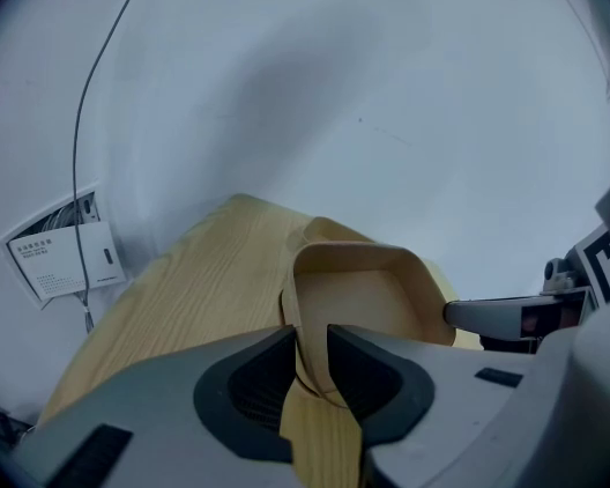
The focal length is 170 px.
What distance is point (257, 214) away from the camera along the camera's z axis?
1.150ft

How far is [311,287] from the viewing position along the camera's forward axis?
0.484 ft

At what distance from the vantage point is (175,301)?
161mm

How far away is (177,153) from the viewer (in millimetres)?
355

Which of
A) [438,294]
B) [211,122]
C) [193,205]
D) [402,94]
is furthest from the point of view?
[193,205]

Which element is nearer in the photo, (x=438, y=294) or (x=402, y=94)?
(x=438, y=294)

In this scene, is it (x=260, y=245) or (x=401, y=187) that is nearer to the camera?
(x=260, y=245)

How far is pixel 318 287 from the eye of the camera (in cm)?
14.9

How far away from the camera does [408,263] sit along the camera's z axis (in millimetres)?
175

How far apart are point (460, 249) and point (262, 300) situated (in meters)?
0.582

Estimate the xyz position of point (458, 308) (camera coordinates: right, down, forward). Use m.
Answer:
(0.149, 0.065, 0.132)

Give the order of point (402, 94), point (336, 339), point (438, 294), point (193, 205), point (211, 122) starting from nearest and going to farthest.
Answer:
point (336, 339), point (438, 294), point (402, 94), point (211, 122), point (193, 205)

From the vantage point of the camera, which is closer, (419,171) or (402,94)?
(402,94)

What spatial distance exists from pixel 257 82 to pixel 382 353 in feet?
1.474

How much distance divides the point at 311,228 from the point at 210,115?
1.115 feet

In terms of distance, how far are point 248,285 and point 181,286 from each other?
3.13 inches

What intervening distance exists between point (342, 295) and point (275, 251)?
0.156 meters

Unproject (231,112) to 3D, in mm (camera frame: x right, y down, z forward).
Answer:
(-161, -280, 306)

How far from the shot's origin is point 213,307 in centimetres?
17.5

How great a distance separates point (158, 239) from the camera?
1.653 feet

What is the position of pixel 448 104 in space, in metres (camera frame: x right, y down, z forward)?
(0.313, -0.305, 0.246)

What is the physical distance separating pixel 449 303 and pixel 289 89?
43.4cm

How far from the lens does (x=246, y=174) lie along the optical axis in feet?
1.242
